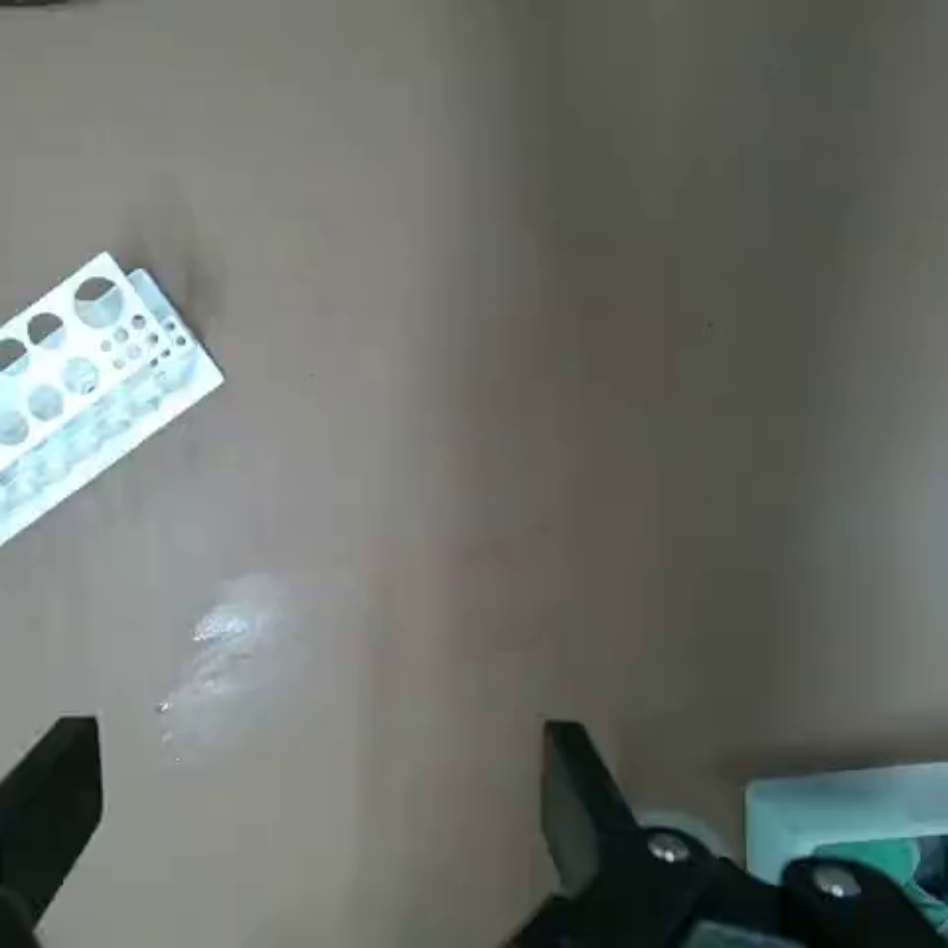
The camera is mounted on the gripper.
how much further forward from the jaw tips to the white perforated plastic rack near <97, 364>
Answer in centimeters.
approx. 32.7 centimeters
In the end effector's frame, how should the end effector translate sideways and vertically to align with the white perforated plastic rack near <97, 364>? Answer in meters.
0.163 meters to the left; 0.084 meters up
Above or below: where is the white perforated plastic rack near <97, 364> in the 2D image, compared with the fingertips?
above
